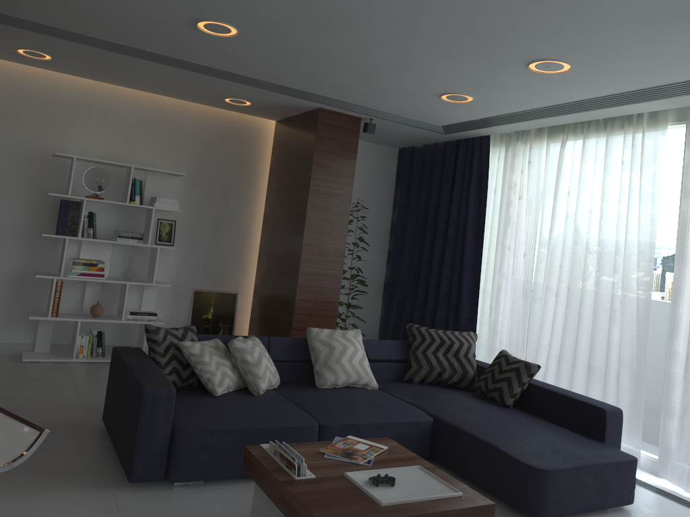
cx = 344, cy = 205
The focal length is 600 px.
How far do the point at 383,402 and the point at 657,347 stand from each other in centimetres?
203

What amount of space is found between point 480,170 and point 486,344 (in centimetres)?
169

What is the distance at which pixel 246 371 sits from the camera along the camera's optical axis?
148 inches

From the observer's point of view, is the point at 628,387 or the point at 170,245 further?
the point at 170,245

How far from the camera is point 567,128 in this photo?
5105mm

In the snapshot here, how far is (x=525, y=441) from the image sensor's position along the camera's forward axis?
136 inches

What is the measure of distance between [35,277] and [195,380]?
2.23 meters

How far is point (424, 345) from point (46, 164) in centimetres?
373

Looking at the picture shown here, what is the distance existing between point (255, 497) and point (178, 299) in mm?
3517

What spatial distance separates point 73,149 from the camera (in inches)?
218

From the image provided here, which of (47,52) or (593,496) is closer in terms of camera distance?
(593,496)

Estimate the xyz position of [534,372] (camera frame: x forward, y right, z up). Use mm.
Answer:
(4229, 1343, -1189)

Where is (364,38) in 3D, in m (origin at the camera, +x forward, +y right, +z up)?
(3.54, 0.12, 0.99)

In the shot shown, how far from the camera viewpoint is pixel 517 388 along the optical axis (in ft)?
13.7

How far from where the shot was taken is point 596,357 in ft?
14.9

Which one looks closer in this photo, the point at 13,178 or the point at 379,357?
the point at 379,357

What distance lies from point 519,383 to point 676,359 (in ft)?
3.41

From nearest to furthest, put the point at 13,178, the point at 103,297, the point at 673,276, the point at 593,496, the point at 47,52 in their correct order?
the point at 593,496, the point at 673,276, the point at 47,52, the point at 13,178, the point at 103,297

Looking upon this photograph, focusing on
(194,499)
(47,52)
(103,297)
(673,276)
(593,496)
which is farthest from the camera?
(103,297)

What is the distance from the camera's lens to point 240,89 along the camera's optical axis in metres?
5.18

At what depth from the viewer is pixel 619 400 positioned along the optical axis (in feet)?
14.2

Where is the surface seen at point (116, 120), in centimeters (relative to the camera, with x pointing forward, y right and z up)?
(572, -219, 81)

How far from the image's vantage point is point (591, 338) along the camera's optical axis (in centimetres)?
458
